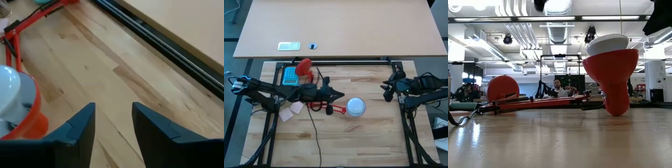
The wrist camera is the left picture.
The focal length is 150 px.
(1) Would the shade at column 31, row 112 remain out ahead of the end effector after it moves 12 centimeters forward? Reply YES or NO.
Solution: NO.
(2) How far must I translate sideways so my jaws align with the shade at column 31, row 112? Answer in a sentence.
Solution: The left/right displacement of the shade at column 31, row 112 relative to the tool tip is 11.1 centimeters to the left.
